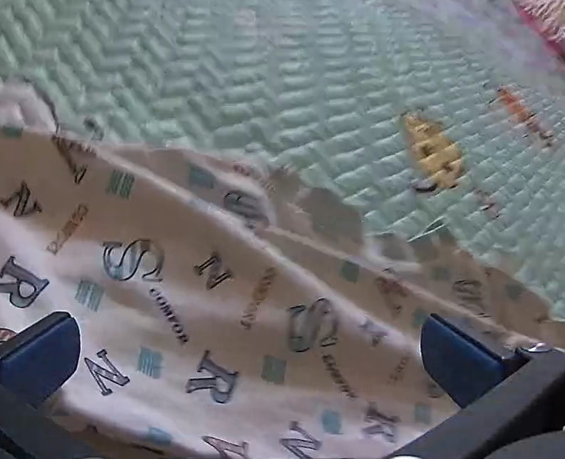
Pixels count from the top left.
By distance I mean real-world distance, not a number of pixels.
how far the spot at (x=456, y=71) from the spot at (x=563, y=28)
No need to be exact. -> 0.87 m
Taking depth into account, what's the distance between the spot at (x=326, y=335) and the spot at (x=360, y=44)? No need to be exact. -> 0.36 m
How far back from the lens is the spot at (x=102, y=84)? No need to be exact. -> 0.29 m
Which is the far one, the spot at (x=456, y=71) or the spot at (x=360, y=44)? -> The spot at (x=456, y=71)
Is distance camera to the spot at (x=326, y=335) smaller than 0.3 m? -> Yes
